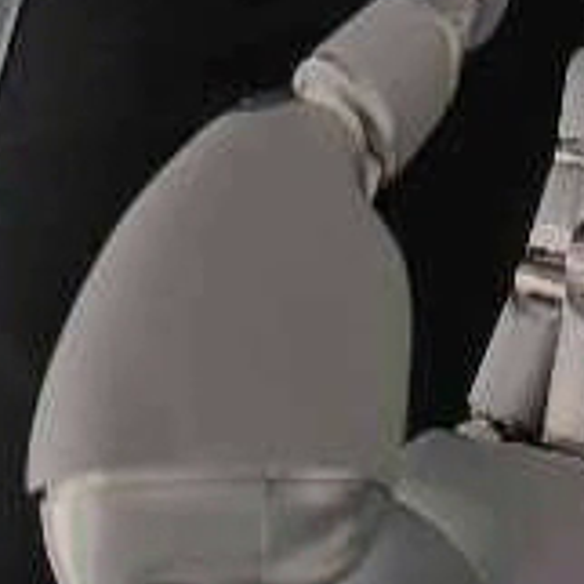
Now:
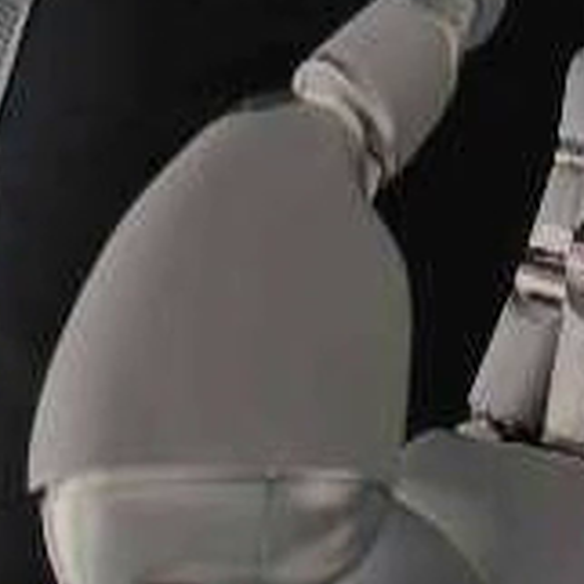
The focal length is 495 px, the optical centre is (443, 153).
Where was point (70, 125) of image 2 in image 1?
[64, 119]
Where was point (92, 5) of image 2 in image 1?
[85, 0]
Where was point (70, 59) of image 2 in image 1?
[64, 54]
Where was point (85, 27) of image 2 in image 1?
[78, 21]
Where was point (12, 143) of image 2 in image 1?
[6, 139]
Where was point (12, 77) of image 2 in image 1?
[6, 74]
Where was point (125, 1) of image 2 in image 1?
out of view
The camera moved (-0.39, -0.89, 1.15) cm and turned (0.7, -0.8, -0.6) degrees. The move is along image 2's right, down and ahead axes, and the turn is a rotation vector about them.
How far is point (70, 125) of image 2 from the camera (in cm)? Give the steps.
Same point in image 1: (64, 119)
Lens distortion: too large to triangulate
Estimated depth ≈ 110.8 cm
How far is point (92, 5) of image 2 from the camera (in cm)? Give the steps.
Same point in image 1: (85, 0)
Lens distortion: too large to triangulate
Estimated depth ≈ 123.6 cm
